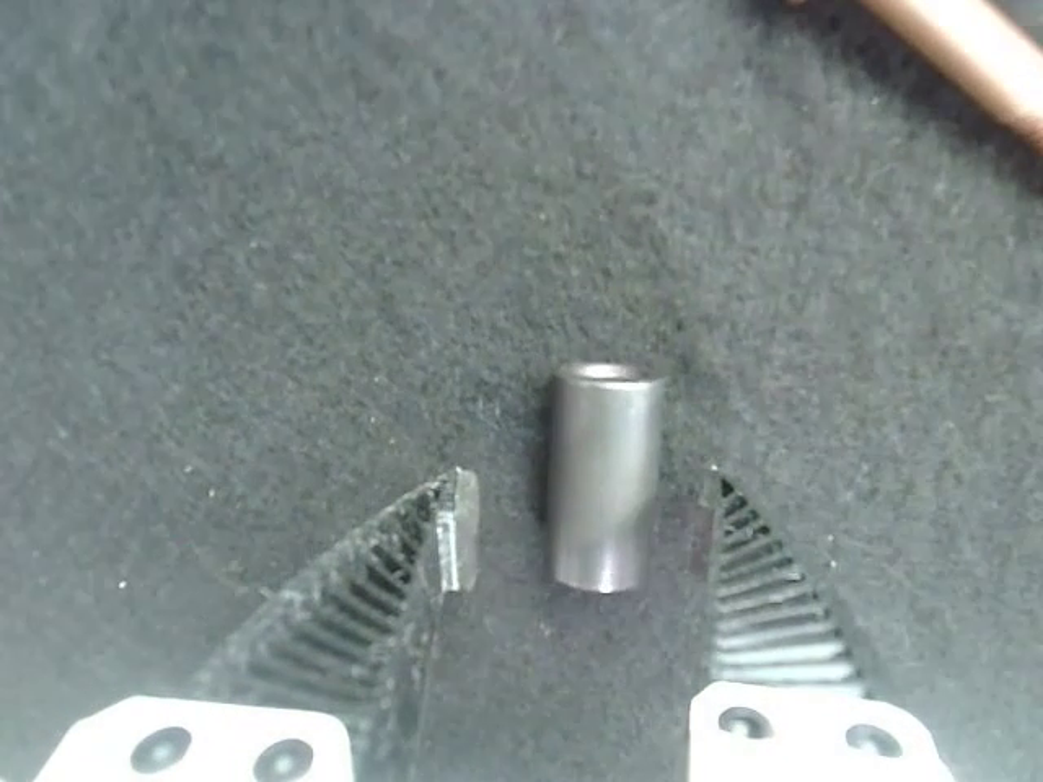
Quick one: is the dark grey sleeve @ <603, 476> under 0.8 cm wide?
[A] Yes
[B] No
[B]
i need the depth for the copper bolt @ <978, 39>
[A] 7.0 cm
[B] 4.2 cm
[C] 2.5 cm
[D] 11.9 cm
[D]
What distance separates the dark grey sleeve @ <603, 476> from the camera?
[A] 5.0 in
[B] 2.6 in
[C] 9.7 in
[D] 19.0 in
[A]
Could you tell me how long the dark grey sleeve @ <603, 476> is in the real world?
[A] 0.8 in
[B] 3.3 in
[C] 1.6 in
[C]
